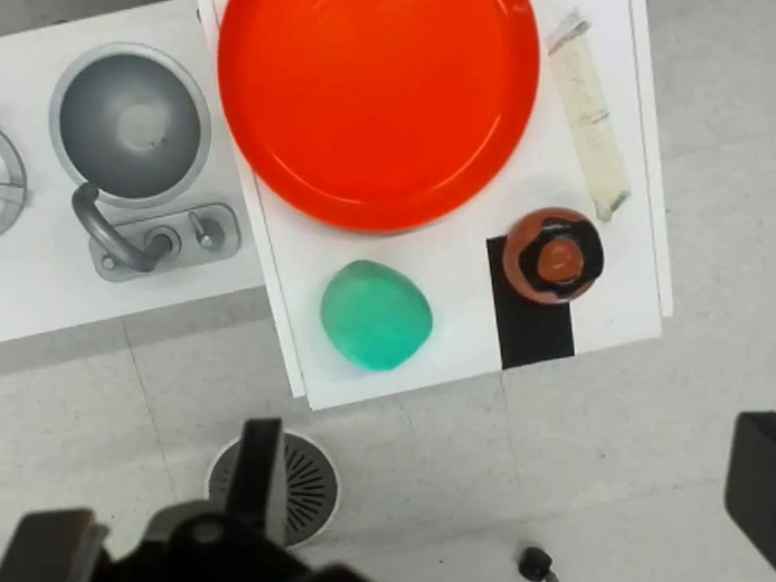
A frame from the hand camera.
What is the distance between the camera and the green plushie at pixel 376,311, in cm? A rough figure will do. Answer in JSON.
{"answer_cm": 47}
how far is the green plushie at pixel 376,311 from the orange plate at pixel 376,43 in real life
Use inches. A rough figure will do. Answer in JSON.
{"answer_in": 6}
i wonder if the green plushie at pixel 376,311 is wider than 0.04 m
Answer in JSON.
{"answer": true}
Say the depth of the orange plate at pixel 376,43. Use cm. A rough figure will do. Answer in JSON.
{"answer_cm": 47}
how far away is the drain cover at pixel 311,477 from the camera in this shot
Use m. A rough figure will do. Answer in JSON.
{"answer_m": 1.41}
